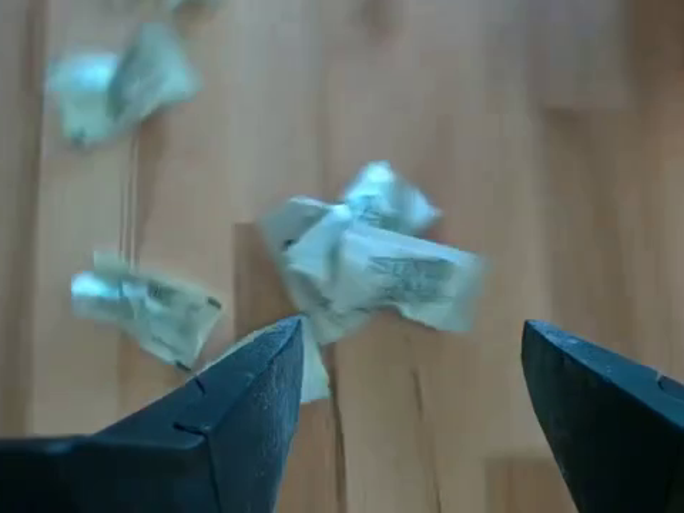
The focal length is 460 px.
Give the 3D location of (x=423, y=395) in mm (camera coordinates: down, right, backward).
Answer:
(57, 34, -186)

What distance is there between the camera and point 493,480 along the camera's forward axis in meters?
0.179

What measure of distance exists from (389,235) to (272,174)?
59 mm

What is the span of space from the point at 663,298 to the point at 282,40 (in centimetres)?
20.1

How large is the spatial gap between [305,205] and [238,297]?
0.048 metres

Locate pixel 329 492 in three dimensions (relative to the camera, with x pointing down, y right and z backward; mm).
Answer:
(94, -5, -185)

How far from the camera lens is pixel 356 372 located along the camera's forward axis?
0.190 metres

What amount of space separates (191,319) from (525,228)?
0.146 m

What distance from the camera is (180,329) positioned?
0.198 m

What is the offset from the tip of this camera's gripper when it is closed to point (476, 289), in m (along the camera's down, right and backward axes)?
(-0.005, 0.038, -0.082)

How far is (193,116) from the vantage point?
214 mm

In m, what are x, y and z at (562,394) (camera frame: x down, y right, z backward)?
(0.026, 0.042, -0.084)

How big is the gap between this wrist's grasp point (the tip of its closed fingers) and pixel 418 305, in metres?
0.080

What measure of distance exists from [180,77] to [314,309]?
122mm

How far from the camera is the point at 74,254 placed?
0.210 m

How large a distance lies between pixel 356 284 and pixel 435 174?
0.059 m

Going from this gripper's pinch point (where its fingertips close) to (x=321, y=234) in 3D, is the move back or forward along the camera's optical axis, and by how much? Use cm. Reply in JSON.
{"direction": "forward", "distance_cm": 8.0}

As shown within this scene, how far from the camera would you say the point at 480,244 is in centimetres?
19.2

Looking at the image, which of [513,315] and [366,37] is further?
[366,37]

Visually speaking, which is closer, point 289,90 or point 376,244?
point 376,244

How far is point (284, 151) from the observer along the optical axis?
0.680ft

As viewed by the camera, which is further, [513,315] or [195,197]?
[195,197]

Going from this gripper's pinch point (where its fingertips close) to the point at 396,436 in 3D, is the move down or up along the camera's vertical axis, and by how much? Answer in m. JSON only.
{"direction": "down", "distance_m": 0.054}

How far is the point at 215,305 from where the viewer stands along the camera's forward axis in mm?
200

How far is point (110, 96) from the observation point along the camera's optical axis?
21.2 cm
